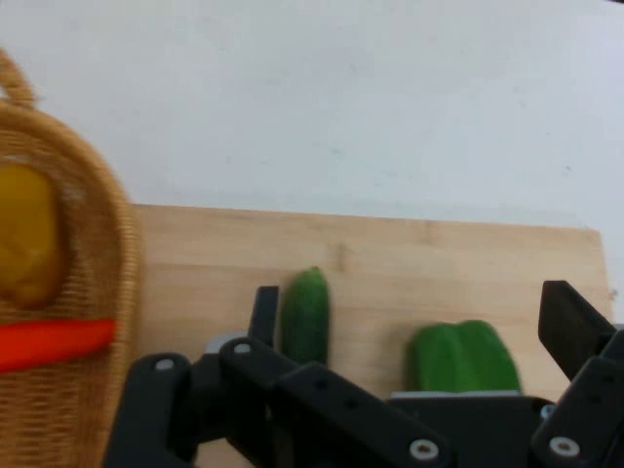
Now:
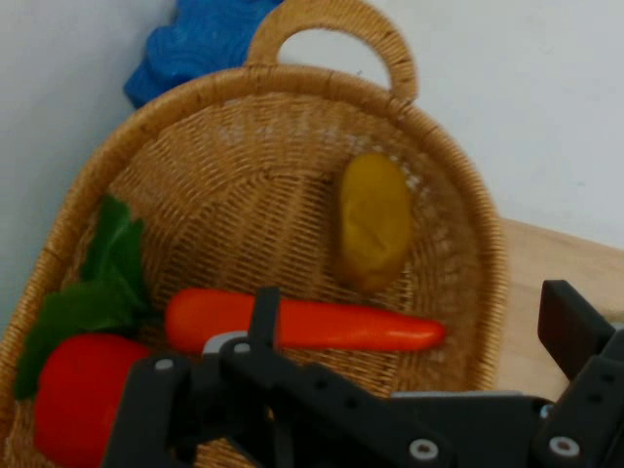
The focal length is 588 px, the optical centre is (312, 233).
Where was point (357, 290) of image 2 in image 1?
[22, 306]
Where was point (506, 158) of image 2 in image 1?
[190, 150]
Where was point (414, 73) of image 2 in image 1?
[21, 78]
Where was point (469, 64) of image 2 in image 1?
[148, 72]
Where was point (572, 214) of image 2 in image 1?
[253, 188]
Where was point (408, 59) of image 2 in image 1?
[7, 66]
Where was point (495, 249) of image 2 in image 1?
[127, 229]
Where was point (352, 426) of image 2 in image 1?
on the gripper
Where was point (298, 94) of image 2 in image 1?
out of view
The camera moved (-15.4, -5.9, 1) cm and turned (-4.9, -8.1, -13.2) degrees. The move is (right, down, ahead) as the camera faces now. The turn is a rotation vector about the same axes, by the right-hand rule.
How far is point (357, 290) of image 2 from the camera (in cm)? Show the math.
Same point in image 1: (22, 306)
Lens distortion: small
Corrected for the turn = (22, 306) rotated by (4.9, 8.1, 13.2) degrees = (116, 198)
Parallax in x = 116 - 357 = -241 px
Pixels from centre = 116 - 312 = -196 px
Depth = (focal length * move right - pixels from centre * move ahead) / parallax = (588 * (-15.4) - (-196) * 1) / (-241) = (-9055.2 - (-196)) / (-241) = -8859.2 / (-241) = 36.8 cm
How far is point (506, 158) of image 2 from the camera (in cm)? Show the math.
Same point in image 1: (190, 150)
Lens distortion: small
Corrected for the turn = (190, 150) rotated by (4.9, 8.1, 13.2) degrees = (301, 84)
Parallax in x = 301 - 506 = -205 px
Pixels from centre = 301 - 312 = -11 px
Depth = (focal length * move right - pixels from centre * move ahead) / parallax = (588 * (-15.4) - (-11) * 1) / (-205) = (-9055.2 - (-11)) / (-205) = -9044.2 / (-205) = 44.1 cm
